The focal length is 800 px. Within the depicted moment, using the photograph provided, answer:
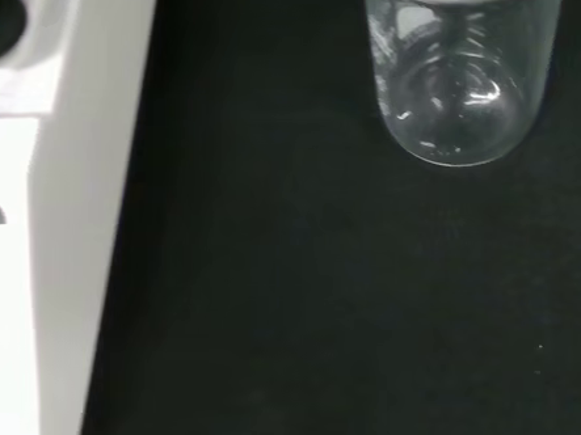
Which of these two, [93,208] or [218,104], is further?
[218,104]

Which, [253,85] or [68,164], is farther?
[253,85]

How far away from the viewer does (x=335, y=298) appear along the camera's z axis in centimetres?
22.8

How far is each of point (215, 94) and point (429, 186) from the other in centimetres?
7.9

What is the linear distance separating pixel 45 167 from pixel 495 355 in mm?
126

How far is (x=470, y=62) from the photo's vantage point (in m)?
0.20

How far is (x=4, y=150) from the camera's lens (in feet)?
0.67

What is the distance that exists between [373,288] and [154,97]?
4.02 inches

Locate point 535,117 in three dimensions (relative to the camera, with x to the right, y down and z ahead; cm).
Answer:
(7.5, -3.1, 24.2)

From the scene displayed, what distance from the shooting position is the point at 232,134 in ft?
0.85

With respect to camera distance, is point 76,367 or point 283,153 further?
point 283,153

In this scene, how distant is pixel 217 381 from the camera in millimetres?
222

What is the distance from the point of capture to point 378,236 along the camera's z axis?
235mm

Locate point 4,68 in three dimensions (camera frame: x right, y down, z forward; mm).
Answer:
(-73, -38, 212)

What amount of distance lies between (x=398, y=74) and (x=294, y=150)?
5.2 cm

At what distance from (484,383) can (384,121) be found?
85mm

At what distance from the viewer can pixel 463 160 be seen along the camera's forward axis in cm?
23.8

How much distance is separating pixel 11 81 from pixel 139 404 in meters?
0.09

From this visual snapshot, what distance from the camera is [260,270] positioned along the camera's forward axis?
0.774 ft

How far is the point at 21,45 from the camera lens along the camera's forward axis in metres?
0.21

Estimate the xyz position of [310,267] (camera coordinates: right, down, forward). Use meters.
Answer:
(0.006, 0.015, 0.234)
